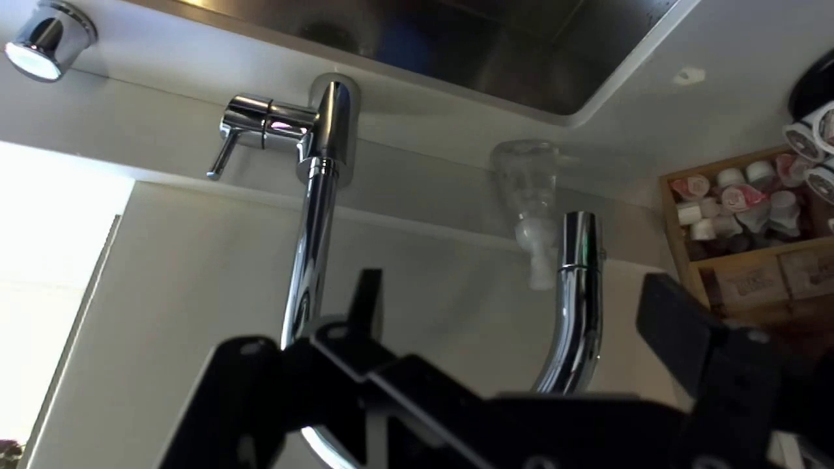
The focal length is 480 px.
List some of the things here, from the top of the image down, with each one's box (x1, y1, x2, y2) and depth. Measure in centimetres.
stainless steel sink: [175, 0, 678, 115], 63.0 cm
chrome faucet: [207, 74, 361, 468], 44.9 cm
chrome knob: [206, 94, 316, 180], 43.7 cm
clear soap bottle: [491, 139, 558, 290], 56.7 cm
wooden box: [659, 147, 834, 354], 54.5 cm
white coffee pod: [745, 160, 777, 191], 60.1 cm
white coffee pod: [716, 168, 746, 189], 61.4 cm
white coffee pod: [769, 191, 800, 226], 60.4 cm
white coffee pod: [699, 197, 721, 218], 62.6 cm
white coffee pod: [676, 201, 703, 226], 63.1 cm
white coffee pod: [736, 201, 770, 233], 62.0 cm
chrome faucet: [534, 212, 605, 394], 27.9 cm
white coffee pod: [710, 215, 743, 238], 63.6 cm
white coffee pod: [690, 219, 717, 241], 63.5 cm

